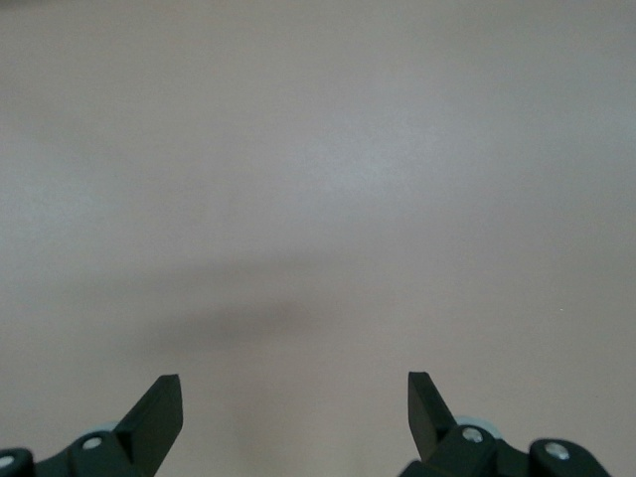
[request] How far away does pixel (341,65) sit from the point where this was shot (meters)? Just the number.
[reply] 0.603
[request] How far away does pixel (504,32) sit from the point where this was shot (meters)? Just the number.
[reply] 0.599
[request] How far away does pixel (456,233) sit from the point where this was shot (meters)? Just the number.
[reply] 0.628
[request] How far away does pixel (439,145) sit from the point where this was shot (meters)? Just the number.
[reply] 0.615
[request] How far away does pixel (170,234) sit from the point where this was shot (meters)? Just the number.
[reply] 0.628
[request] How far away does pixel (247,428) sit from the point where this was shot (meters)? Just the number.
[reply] 0.659
